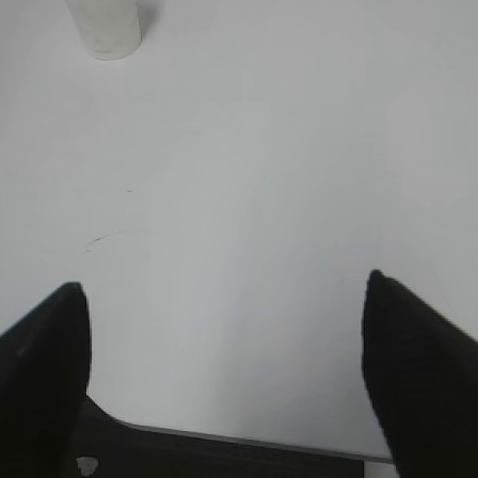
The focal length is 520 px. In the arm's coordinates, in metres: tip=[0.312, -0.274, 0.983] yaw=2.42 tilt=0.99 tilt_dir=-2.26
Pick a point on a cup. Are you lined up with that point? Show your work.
Cup: at (101, 10)
Where the gripper would land if it went straight down: (237, 449)
Gap right in the image: about -0.105 m
Gap up in the image: about 0.328 m
Image right, in the arm's axes = (cos(yaw), sin(yaw)) = (cos(2.42), sin(2.42)) = (-0.751, 0.661)
Image up, in the arm's axes = (-sin(yaw), cos(yaw)) = (-0.661, -0.751)
Move = gap right * image right + gap up * image up = -0.105 * (-0.751, 0.661) + 0.328 * (-0.661, -0.751) = (-0.138, -0.316) m
Goal = tip + move = (0.312, -0.274) + (-0.138, -0.316) = (0.174, -0.590) m
Distance to move = sqrt((-0.138)^2 + (-0.316)^2) = 0.345 m
Lined up (within 0.02 m)? 0.345 >= 0.02, so no
